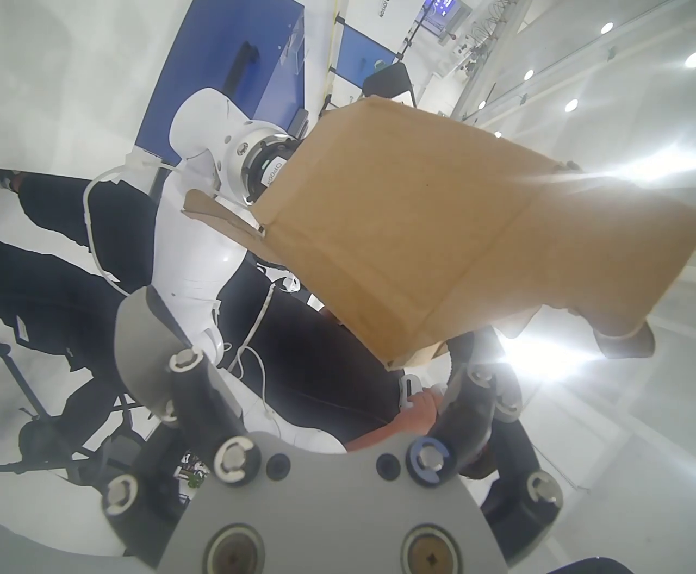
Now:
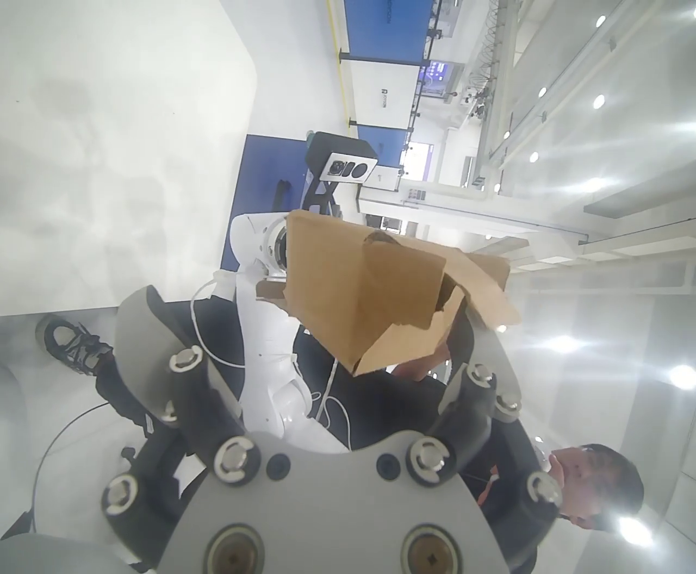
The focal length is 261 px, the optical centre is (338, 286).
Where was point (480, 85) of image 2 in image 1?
[479, 38]
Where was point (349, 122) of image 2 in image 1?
[336, 17]
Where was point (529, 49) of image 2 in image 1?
[536, 24]
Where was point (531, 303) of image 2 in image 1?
hidden
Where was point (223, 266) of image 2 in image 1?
[139, 142]
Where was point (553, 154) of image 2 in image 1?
[514, 140]
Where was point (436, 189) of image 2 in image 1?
hidden
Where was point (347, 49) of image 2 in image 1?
out of view
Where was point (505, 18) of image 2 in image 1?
out of view
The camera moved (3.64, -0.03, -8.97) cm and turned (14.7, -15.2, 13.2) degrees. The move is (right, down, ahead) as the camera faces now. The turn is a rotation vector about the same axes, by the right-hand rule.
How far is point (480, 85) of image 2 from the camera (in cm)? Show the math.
Match in image 1: (479, 38)
Lens distortion: too large to triangulate
Depth ≈ 525.5 cm
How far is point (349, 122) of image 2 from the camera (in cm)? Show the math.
Match in image 1: (336, 17)
Lens distortion: too large to triangulate
Depth ≈ 448.6 cm
